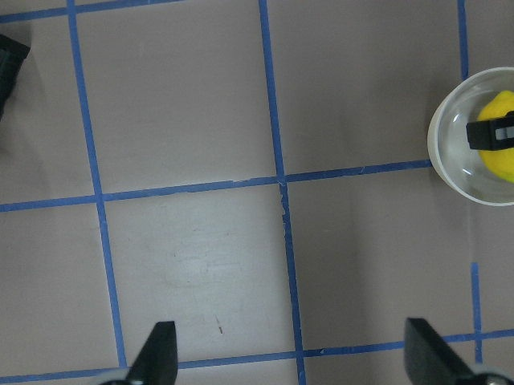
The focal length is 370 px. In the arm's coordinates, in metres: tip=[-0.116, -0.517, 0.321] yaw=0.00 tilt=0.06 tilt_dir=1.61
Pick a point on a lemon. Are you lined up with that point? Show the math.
Lemon: at (499, 160)
Going straight down, the gripper lands at: (271, 224)
Gap right in the picture ≈ 0.260 m
Gap up in the picture ≈ 0.077 m
Picture right, in the arm's axes = (cos(yaw), sin(yaw)) = (cos(0.00), sin(0.00)) = (1.000, 0.000)
Picture up, in the arm's axes = (-sin(yaw), cos(yaw)) = (0.000, 1.000)
Move = gap right · picture right + gap up · picture up = 0.260 · (1.000, 0.000) + 0.077 · (0.000, 1.000) = (0.260, 0.077) m
New position = tip + move = (-0.116, -0.517) + (0.260, 0.077) = (0.144, -0.440) m
Length of the move = √(0.260² + 0.077²) = 0.271 m
Lined up (within 0.02 m)? 0.271 ≥ 0.02, so no
